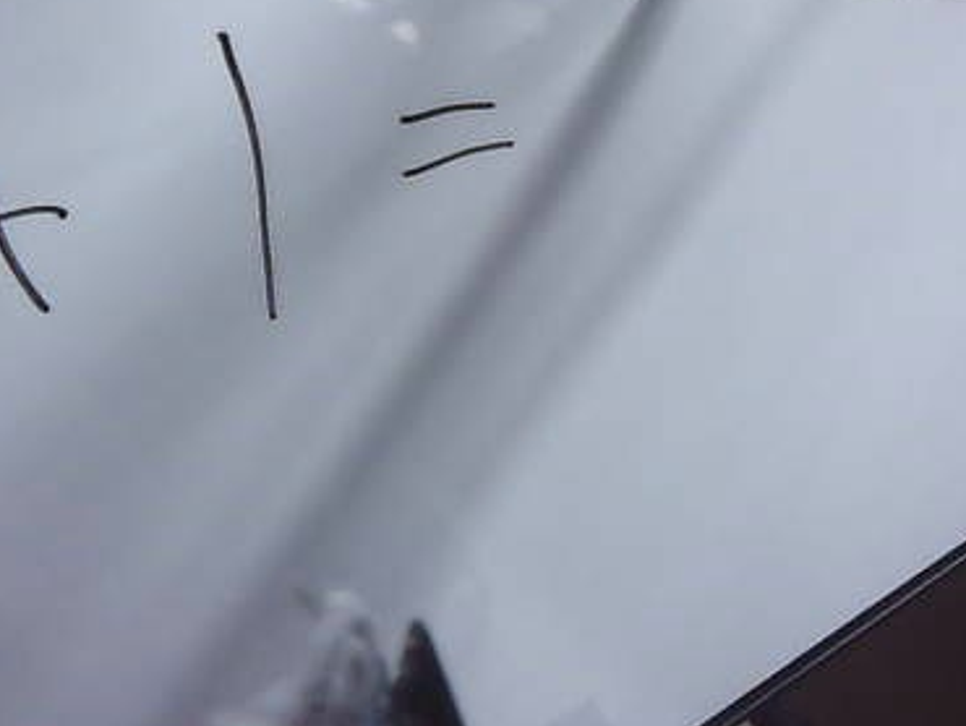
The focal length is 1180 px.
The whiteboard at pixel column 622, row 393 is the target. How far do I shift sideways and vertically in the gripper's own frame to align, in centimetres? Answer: Right by 4.5 cm, then down by 14.6 cm.
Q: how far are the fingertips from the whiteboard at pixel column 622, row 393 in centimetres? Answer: 26.7 cm.
